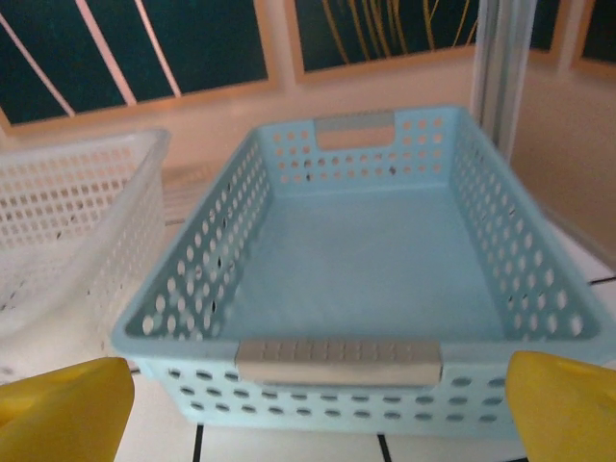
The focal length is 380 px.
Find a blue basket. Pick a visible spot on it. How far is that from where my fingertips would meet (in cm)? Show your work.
Where the fingertips would meet: pixel (316, 375), depth ~ 9.3 cm
Blue basket: pixel (414, 240), depth ~ 32.5 cm
Forward = object depth - fingertip depth = 32.5 - 9.3 = 23.2 cm
Right of the fingertips ~ 8.9 cm
Down from the fingertips ~ -3.0 cm
Total distance = sqrt(forward**2 + right**2 + down**2) = sqrt(23.2**2 + 8.9**2 + (-3.0)**2) = 25.0 cm
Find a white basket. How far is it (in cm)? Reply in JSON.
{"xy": [78, 254], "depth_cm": 19.2}
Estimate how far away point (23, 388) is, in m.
0.07
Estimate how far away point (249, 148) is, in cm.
36.2
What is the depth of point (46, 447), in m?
0.07
